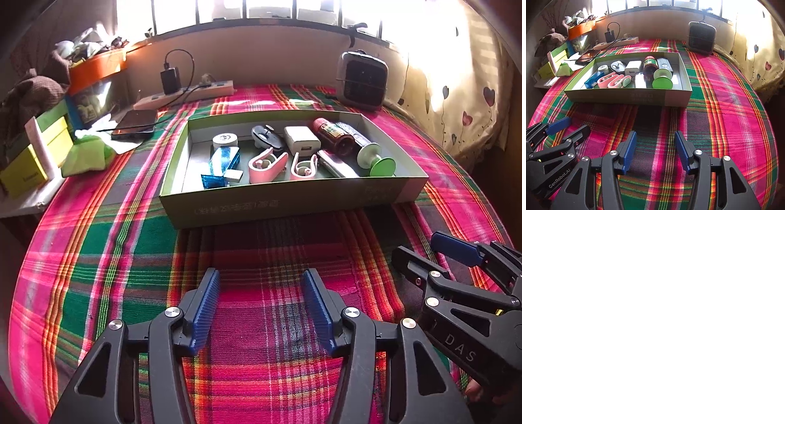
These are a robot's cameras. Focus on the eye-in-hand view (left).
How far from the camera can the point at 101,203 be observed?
0.573 ft

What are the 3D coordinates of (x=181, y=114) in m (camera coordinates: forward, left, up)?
(0.326, 0.151, 0.207)

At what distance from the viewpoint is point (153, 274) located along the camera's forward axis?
0.125 metres

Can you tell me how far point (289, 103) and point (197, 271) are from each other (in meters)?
0.351

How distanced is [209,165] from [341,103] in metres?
0.373

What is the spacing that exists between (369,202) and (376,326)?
0.390 feet

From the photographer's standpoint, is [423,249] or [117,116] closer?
[423,249]

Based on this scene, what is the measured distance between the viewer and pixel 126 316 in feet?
0.338

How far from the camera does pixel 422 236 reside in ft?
0.465

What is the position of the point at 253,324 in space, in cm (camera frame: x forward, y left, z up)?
(10.6, 0.4, -6.0)

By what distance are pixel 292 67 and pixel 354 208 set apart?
0.525 metres

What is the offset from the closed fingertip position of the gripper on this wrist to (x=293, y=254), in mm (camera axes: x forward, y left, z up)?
(6, -23, 12)

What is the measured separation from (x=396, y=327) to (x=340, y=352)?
28mm

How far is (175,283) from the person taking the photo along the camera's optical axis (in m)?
0.122

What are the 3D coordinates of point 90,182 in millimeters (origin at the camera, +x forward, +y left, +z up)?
(203, 239, 55)

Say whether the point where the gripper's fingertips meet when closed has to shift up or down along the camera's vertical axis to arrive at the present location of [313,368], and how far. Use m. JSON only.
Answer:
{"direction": "down", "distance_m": 0.047}

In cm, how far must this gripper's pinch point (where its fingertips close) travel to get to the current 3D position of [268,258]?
1.2

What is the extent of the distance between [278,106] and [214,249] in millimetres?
311

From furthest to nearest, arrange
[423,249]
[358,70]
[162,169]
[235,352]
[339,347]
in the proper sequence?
[358,70]
[162,169]
[423,249]
[235,352]
[339,347]

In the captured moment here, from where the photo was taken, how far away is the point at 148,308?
0.358 feet

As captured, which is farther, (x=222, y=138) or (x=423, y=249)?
(x=222, y=138)

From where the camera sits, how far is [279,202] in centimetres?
14.0

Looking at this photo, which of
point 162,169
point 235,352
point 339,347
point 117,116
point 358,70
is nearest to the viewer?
point 339,347

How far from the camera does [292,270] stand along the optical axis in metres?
0.128

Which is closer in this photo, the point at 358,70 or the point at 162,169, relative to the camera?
the point at 162,169

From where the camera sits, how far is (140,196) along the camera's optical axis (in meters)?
0.177

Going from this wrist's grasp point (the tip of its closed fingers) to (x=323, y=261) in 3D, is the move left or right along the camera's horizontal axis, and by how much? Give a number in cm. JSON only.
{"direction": "right", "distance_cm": 4.4}
